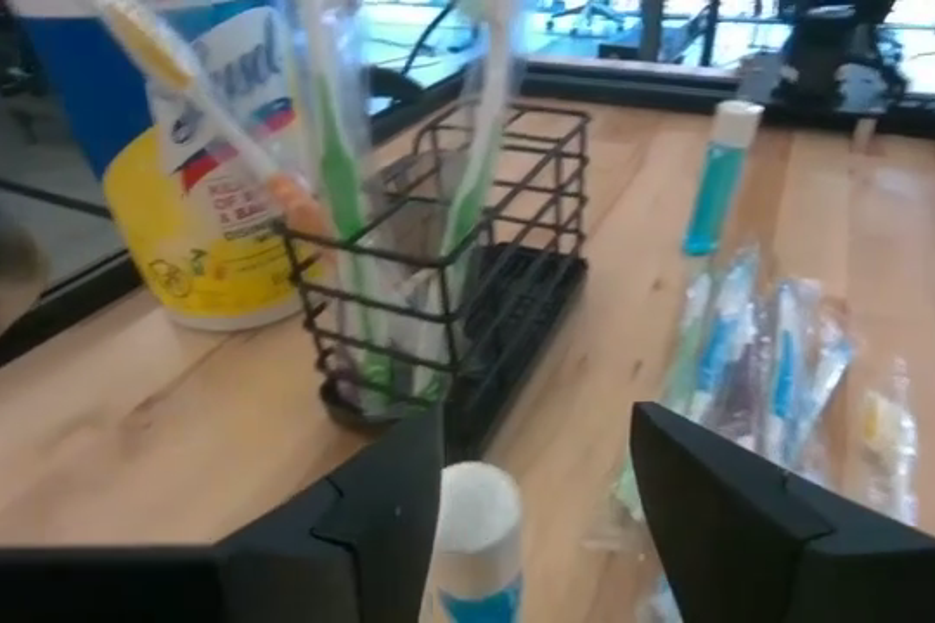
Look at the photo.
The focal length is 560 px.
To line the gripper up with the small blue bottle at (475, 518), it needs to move 1.4cm left.
